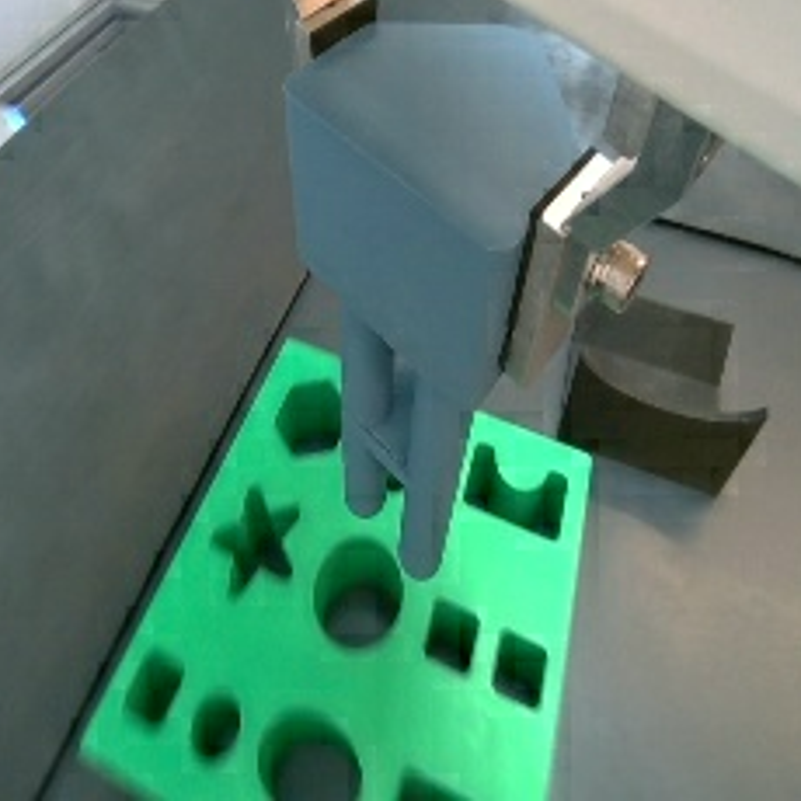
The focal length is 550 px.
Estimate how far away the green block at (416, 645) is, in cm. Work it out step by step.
Physical size ≈ 23.1 cm
Endpoints: (177, 552), (559, 702)
Size in the image = √((559 − 177)² + (702 − 552)²) = 410 px
Distance = focal length × physical size / size in the image = 550 × 23.1 / 410 = 31.0 cm
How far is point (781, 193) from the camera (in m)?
0.505
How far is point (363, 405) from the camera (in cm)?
19.3
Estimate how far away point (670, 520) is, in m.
0.393
